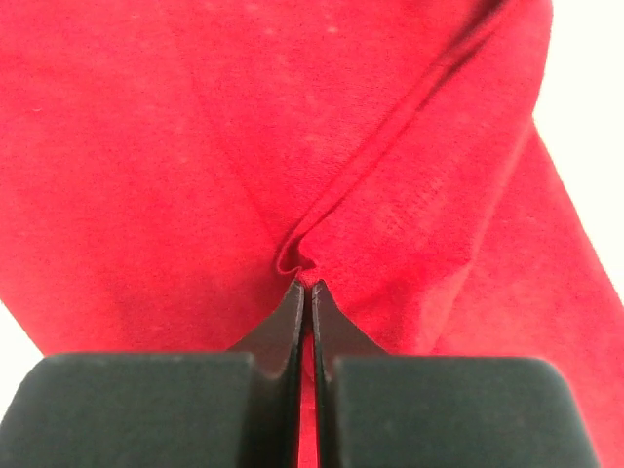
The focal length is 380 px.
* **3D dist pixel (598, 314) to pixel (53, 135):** 23.6 centimetres
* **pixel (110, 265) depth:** 14.2 centimetres
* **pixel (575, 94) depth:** 16.1 centimetres
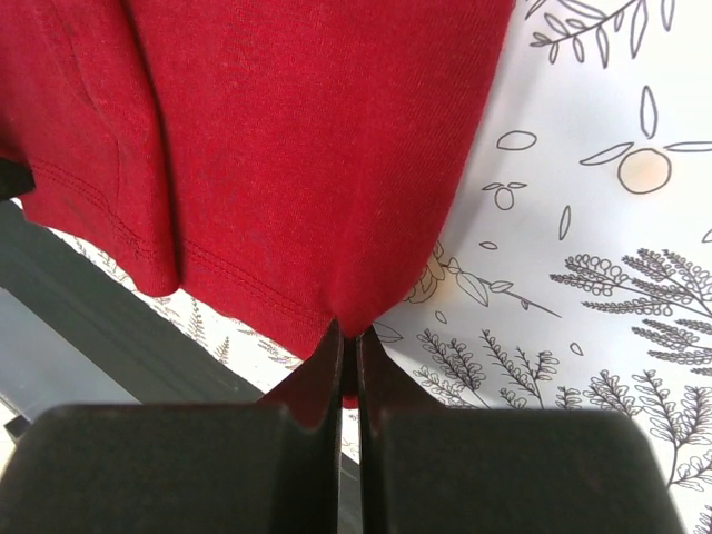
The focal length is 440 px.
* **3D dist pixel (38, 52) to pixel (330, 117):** 13.0 centimetres
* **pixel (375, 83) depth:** 10.0 centimetres
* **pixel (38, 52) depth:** 16.2 centimetres
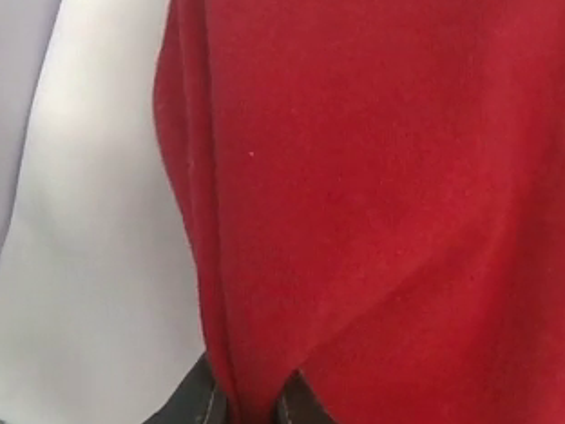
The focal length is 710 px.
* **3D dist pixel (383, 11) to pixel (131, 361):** 13.1 centimetres
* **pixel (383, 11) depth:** 17.4 centimetres
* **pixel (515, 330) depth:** 18.1 centimetres
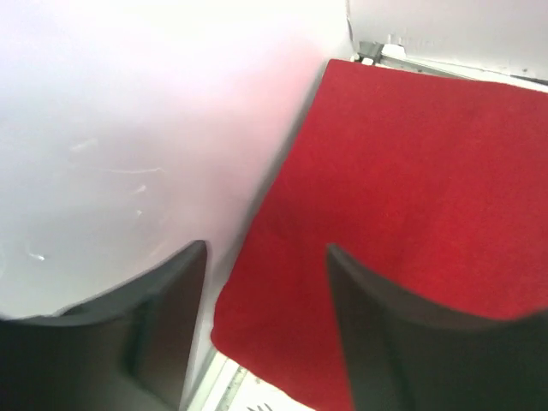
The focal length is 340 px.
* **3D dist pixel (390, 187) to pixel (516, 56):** 12.1 centimetres
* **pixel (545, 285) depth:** 17.3 centimetres
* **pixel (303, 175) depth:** 22.7 centimetres
